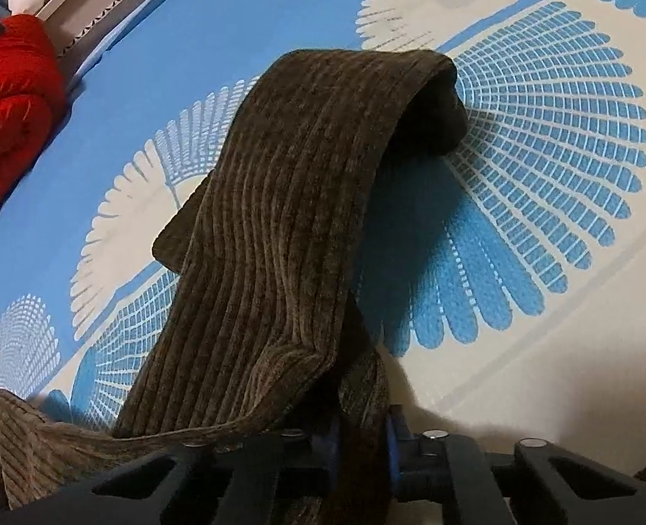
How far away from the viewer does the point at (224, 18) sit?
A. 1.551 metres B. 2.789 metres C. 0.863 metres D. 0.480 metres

D. 0.480 metres

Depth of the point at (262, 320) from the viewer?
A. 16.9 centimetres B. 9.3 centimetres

A. 16.9 centimetres

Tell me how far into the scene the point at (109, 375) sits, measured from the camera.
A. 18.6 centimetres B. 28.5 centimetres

B. 28.5 centimetres

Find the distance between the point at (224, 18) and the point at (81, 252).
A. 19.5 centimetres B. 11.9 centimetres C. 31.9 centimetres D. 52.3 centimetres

C. 31.9 centimetres

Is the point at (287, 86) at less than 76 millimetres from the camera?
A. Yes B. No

B. No

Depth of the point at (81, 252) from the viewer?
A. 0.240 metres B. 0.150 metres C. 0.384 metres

C. 0.384 metres

